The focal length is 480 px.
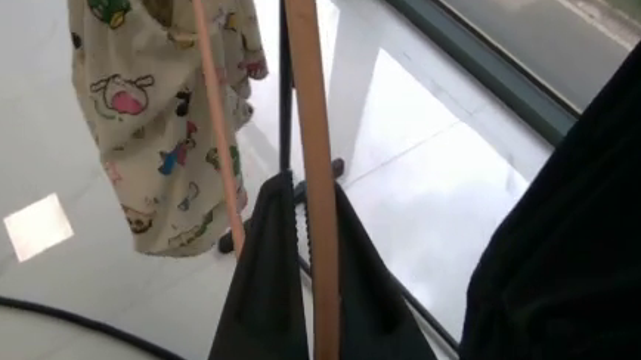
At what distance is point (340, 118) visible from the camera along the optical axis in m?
1.436

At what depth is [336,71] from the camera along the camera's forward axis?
1.528 m

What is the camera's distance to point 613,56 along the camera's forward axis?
48.06 inches

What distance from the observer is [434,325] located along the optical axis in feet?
3.690
